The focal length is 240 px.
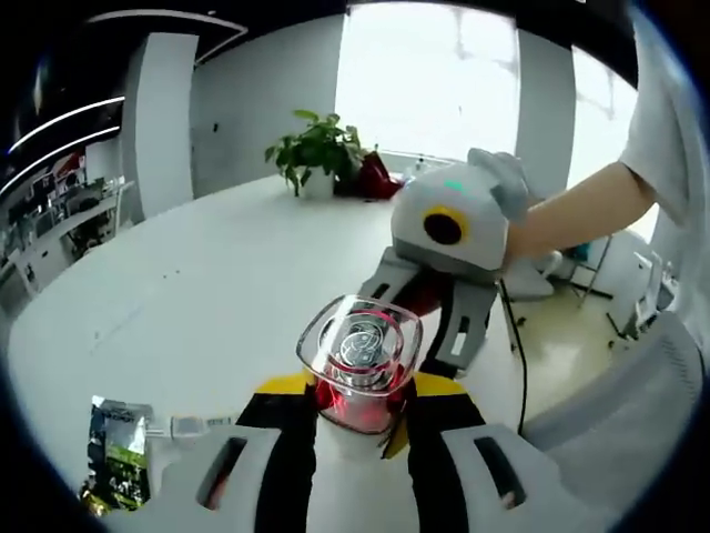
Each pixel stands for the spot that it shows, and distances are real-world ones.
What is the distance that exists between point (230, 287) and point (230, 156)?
296.2 cm

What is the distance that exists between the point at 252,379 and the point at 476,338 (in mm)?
225

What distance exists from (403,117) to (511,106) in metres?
1.096

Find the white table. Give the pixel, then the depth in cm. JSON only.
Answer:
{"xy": [200, 289], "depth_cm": 34.0}

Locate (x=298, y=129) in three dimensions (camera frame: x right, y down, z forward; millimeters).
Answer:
(-648, -1459, 2155)

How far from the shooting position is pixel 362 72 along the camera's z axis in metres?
1.732

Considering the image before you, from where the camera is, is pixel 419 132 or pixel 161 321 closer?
pixel 161 321

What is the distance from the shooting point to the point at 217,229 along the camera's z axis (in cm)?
57.3

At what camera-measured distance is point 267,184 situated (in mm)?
1115

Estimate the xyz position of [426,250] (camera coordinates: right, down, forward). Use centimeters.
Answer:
(4.4, -1.0, 15.0)

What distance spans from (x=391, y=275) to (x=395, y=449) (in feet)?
0.381

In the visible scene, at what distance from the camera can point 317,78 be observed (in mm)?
1838

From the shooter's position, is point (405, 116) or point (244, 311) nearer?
point (244, 311)

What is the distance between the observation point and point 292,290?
365mm

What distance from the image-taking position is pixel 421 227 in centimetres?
13.4

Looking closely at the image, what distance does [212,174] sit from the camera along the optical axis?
8.761 ft

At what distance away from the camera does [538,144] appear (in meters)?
1.493

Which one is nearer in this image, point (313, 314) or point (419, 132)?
point (313, 314)
